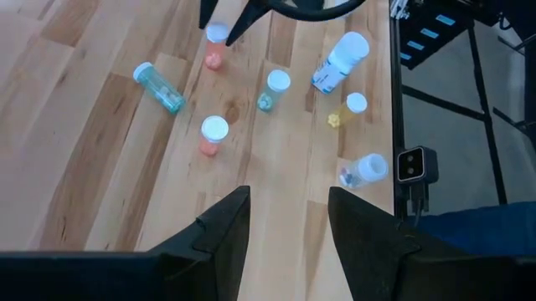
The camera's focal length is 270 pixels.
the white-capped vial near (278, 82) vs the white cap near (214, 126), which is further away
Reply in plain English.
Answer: Ranking the white-capped vial near (278, 82) and the white cap near (214, 126) by depth, the farther comes out as the white-capped vial.
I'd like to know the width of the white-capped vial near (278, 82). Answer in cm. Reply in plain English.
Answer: Measured across, the white-capped vial near (278, 82) comes to 2.4 cm.
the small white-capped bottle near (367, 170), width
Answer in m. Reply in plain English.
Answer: The span of the small white-capped bottle near (367, 170) from edge to edge is 0.031 m.
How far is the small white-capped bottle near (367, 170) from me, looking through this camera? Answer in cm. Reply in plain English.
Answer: From the viewpoint of this photo, the small white-capped bottle near (367, 170) is 32.1 cm away.
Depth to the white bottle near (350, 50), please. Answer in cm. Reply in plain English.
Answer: The range from the camera to the white bottle near (350, 50) is 34.4 cm.
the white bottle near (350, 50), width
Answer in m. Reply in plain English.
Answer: A grasp on the white bottle near (350, 50) requires a jaw opening of about 0.037 m.
